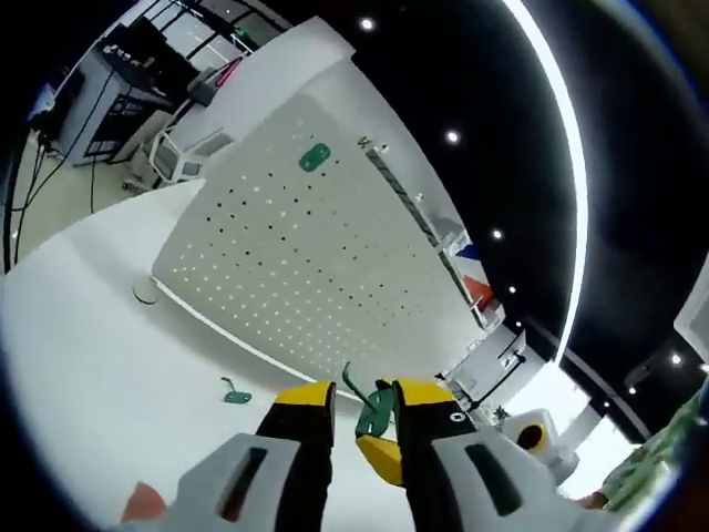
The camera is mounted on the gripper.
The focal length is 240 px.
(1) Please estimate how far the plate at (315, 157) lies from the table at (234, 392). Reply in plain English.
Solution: The segment joining the plate at (315, 157) and the table at (234, 392) has a length of 13 inches.
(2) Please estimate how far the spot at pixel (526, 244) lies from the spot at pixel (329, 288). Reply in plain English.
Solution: The segment joining the spot at pixel (526, 244) and the spot at pixel (329, 288) has a length of 139 inches.
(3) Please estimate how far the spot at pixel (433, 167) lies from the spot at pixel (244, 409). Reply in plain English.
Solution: The segment joining the spot at pixel (433, 167) and the spot at pixel (244, 409) has a length of 136 inches.
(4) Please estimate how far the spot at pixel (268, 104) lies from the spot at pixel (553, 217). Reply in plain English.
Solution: The segment joining the spot at pixel (268, 104) and the spot at pixel (553, 217) has a length of 135 inches.
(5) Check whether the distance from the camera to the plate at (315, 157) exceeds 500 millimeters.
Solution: no
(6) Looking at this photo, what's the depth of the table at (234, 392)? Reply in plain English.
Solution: The distance from the camera to the table at (234, 392) is 10 inches.
